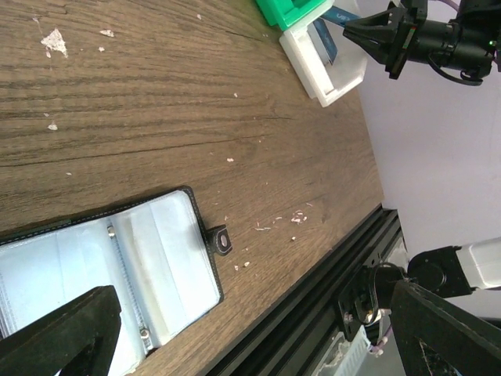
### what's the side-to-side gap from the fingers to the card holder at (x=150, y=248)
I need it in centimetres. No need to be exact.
Roughly 7 cm to the left for the card holder at (x=150, y=248).

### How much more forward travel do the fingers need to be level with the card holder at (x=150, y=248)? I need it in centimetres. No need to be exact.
Close to 10 cm.

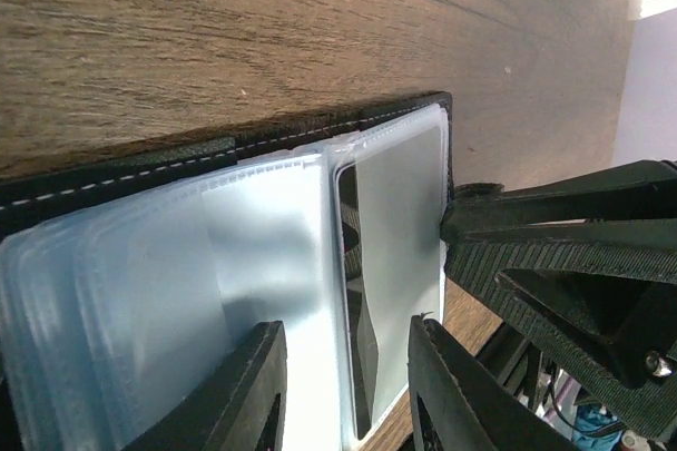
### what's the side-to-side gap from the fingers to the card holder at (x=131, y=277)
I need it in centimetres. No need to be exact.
Roughly 3 cm to the left for the card holder.

